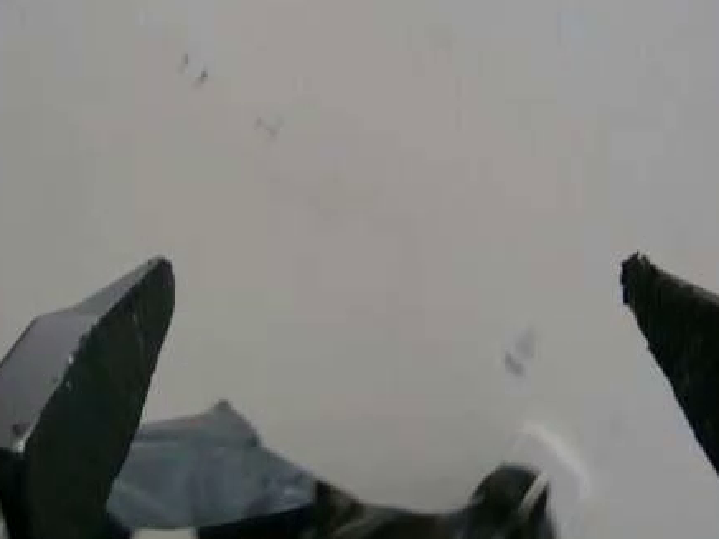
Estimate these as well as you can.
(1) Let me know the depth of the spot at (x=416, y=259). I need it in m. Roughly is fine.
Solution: 0.44 metres
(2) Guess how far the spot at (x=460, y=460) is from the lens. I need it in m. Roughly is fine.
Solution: 0.39 metres
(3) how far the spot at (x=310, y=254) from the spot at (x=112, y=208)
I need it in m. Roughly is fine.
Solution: 0.21 metres
